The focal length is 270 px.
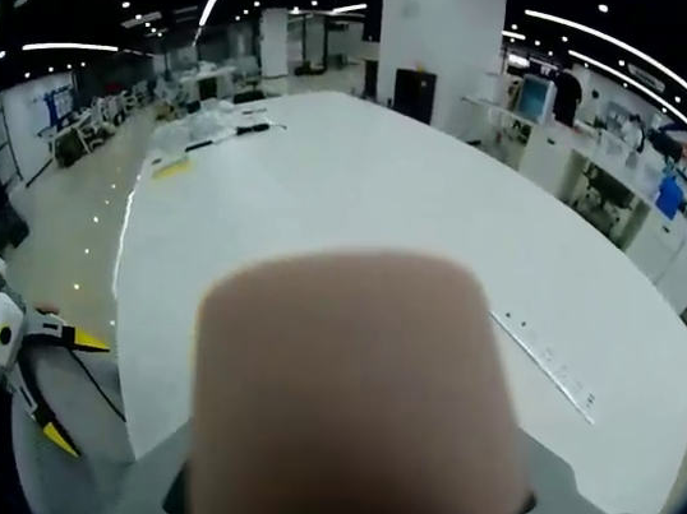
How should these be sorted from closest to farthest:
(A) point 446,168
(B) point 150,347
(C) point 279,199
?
(B) point 150,347, (C) point 279,199, (A) point 446,168

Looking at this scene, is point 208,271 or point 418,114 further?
point 418,114

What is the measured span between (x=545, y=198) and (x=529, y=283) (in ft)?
1.446

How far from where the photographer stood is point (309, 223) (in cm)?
53.2

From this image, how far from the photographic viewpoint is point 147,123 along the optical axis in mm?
4308

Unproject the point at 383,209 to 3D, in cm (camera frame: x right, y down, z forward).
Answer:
(8.7, -10.2, 57.5)

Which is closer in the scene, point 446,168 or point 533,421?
point 533,421

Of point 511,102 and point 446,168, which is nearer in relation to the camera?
point 446,168

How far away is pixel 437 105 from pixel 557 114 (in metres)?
2.215

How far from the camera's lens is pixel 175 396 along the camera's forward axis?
274 mm

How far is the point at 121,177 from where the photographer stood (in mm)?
2721

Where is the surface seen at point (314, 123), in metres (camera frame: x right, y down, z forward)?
(-0.119, -0.548, 1.011)

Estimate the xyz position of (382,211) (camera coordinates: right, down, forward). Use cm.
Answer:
(8.4, -9.9, 57.2)

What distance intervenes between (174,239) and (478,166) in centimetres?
88.9

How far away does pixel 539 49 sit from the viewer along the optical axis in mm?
2906

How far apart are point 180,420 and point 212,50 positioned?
6.852 m

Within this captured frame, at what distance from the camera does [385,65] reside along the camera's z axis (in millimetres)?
2613

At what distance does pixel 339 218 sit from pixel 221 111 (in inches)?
43.49

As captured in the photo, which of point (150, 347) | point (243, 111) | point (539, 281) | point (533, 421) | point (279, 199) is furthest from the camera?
point (243, 111)

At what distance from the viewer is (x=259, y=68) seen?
4.969 m

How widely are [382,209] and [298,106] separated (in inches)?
38.89

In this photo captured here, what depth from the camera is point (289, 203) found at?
1.912 ft

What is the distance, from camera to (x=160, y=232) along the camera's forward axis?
19.68 inches
